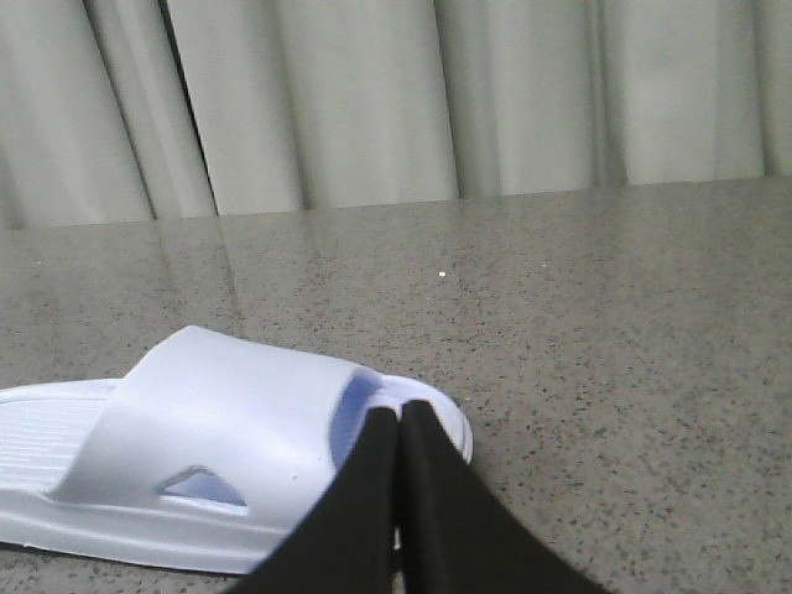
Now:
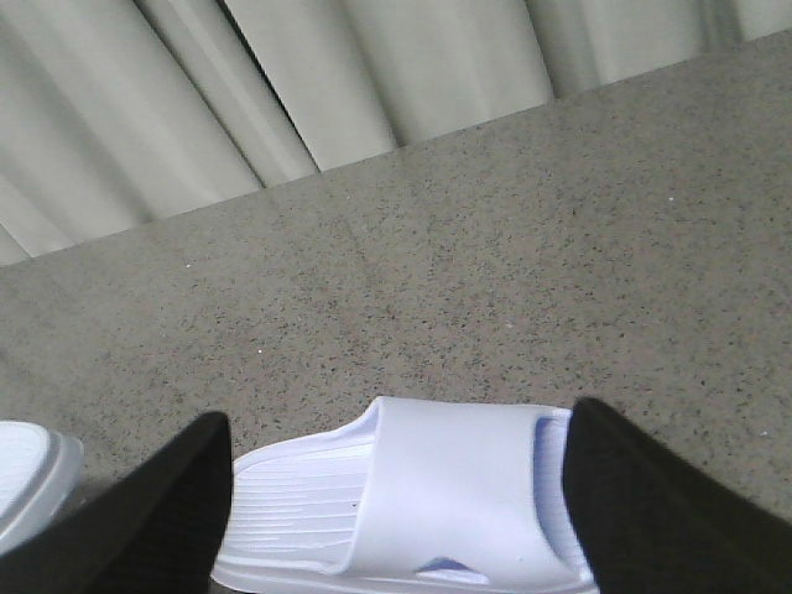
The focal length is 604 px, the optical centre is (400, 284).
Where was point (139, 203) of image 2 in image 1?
[14, 208]
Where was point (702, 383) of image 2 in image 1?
[543, 390]
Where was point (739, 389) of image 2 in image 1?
[579, 397]
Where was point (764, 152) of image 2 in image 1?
[632, 246]
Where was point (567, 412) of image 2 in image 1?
[397, 381]
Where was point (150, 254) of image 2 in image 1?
[2, 250]
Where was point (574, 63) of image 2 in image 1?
[481, 170]
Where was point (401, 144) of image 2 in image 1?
[307, 207]
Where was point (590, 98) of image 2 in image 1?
[490, 201]
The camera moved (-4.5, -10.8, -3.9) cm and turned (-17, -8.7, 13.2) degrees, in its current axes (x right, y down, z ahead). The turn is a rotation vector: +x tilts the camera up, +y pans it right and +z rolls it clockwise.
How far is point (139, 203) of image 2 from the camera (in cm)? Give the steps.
Same point in image 1: (14, 208)
Lens distortion: small
Corrected for the turn = (14, 208) rotated by (17, 8.7, -13.2) degrees = (87, 111)
Parallax in y = 111 - 203 = -92 px
Pixels from centre = 111 - 284 = -173 px
Depth = (focal length * move down - pixels from centre * move ahead) / parallax = (604 * (-10.8) - (-173) * (-3.9)) / (-92) = (-6523.2 - 674.7) / (-92) = -7197.9 / (-92) = 78.2 cm
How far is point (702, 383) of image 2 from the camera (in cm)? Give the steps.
Same point in image 1: (543, 390)
Lens distortion: small
Corrected for the turn = (543, 390) rotated by (17, 8.7, -13.2) degrees = (645, 163)
Parallax in y = 163 - 383 = -220 px
Pixels from centre = 163 - 284 = -121 px
Depth = (focal length * move down - pixels from centre * move ahead) / parallax = (604 * (-10.8) - (-121) * (-3.9)) / (-220) = (-6523.2 - 471.9) / (-220) = -6995.1 / (-220) = 31.8 cm
